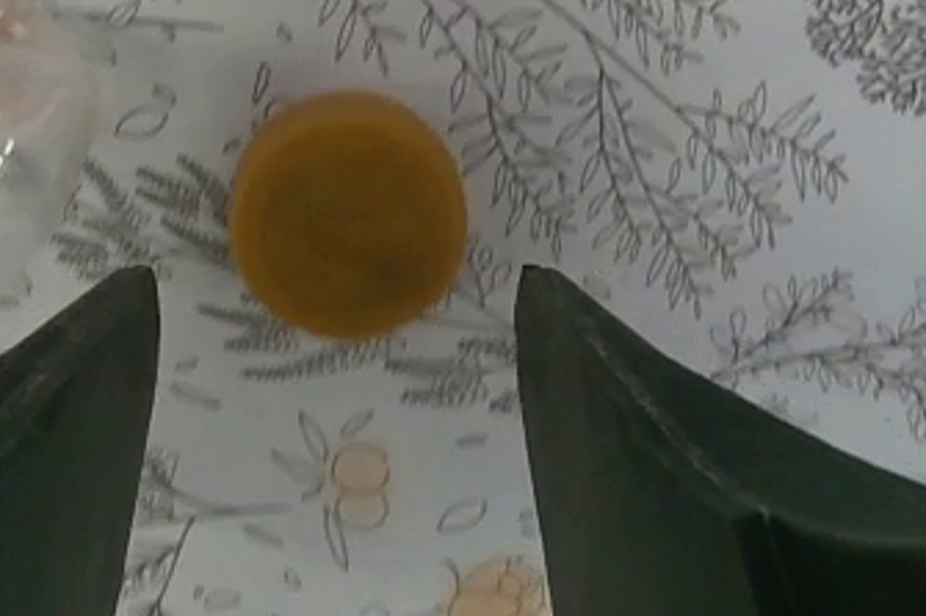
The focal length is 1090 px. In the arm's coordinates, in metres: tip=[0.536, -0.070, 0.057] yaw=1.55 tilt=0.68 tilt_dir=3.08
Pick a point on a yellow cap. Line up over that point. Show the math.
Yellow cap: at (349, 222)
Going straight down, the gripper lands at: (333, 232)
Offset right in the image ≈ 0.003 m
Offset up in the image ≈ 0.001 m
Image right, in the arm's axes = (cos(yaw), sin(yaw)) = (cos(1.55), sin(1.55)) = (0.021, 1.000)
Image up, in the arm's axes = (-sin(yaw), cos(yaw)) = (-1.000, 0.021)
Move = offset right × image right + offset up × image up = 0.003 × (0.021, 1.000) + 0.001 × (-1.000, 0.021) = (-0.001, 0.003) m
Goal = tip + move = (0.536, -0.070) + (-0.001, 0.003) = (0.535, -0.067) m
Length of the move = √((-0.001)² + 0.003²) = 0.003 m
Already lined up (within 0.02 m)? 0.003 < 0.02, so yes
